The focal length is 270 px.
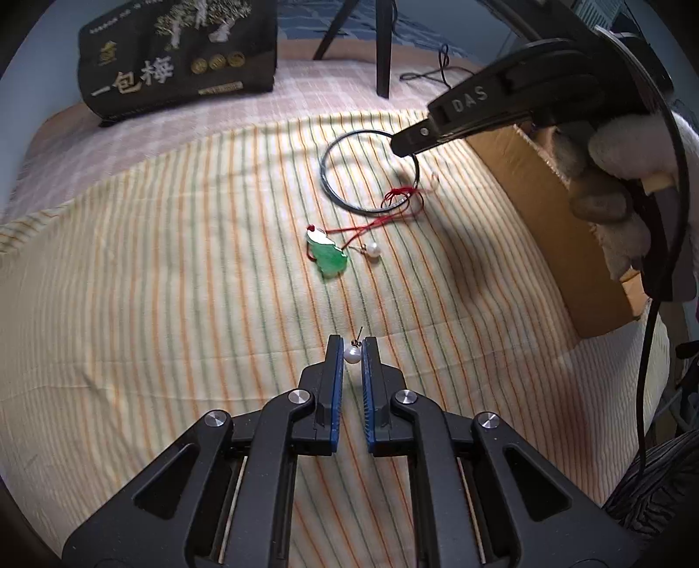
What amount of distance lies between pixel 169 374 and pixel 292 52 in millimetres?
419

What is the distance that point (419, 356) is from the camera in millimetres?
143

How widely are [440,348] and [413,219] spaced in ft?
0.290

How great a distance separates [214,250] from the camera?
0.486ft

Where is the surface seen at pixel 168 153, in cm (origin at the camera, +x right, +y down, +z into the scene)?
(-15.1, -10.2, 17.0)

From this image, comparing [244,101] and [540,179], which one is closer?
[540,179]

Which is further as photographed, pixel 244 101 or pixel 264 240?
pixel 244 101

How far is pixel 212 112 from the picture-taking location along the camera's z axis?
20.0 cm

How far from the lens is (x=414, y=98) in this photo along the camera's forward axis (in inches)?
10.50

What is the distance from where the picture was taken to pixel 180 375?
0.378 feet

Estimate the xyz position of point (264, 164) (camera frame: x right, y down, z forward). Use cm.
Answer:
(-6.2, -8.2, 18.0)

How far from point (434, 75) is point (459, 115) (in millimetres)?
342

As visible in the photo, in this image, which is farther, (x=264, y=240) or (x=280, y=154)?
(x=280, y=154)

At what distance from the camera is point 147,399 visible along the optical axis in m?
0.105

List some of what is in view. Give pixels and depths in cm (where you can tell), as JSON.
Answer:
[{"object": "green pendant", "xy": [331, 259], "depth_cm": 15.8}, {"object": "red cord", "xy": [397, 192]}, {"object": "striped cloth", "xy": [174, 284], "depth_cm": 13.4}]

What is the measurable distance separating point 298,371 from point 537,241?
0.725 feet

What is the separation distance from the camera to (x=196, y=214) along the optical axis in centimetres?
15.4

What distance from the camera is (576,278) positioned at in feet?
0.534
